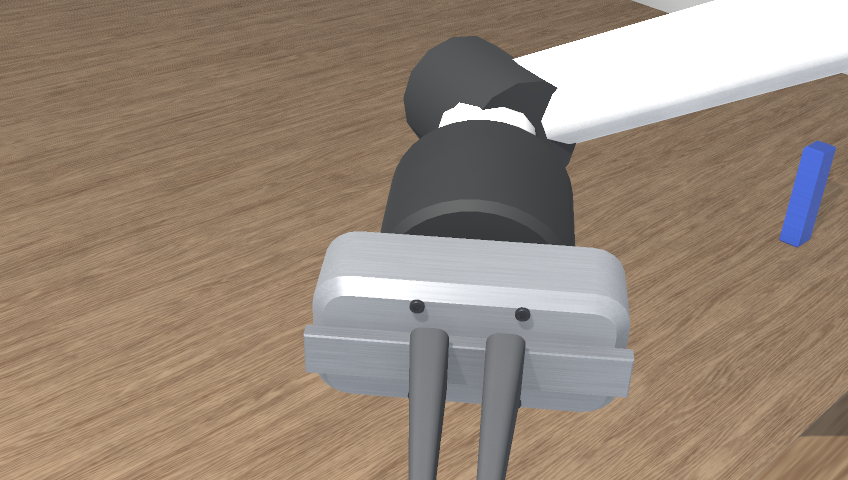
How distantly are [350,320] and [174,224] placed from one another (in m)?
2.014

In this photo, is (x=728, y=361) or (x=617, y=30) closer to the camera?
(x=617, y=30)

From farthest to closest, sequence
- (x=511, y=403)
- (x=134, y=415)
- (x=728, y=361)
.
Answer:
1. (x=728, y=361)
2. (x=134, y=415)
3. (x=511, y=403)

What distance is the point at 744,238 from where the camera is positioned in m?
2.445

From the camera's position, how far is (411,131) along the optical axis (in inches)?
112.38

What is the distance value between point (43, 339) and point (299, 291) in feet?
1.589

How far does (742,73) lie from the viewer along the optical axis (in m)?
0.447

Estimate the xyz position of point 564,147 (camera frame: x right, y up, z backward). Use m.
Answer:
(0.063, 0.042, -0.478)

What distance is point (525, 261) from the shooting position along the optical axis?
353mm

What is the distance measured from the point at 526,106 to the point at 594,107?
0.098 ft

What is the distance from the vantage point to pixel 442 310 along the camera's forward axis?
34.3 centimetres

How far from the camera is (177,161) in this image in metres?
2.576

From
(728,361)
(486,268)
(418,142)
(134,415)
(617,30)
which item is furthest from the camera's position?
(728,361)

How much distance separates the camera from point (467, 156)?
0.388 m

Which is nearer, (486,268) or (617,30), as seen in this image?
(486,268)

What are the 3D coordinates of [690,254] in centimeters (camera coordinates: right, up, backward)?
(59.2, -3.2, -235.5)

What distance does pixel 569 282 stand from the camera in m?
0.344

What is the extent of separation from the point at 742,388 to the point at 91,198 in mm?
1443

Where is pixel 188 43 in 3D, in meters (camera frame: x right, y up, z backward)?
(-0.744, 0.621, -3.347)

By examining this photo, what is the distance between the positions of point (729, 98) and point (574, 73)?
0.068 metres

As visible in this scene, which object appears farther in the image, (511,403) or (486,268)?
(486,268)

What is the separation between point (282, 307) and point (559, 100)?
1.620 metres

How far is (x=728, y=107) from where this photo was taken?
3210 mm
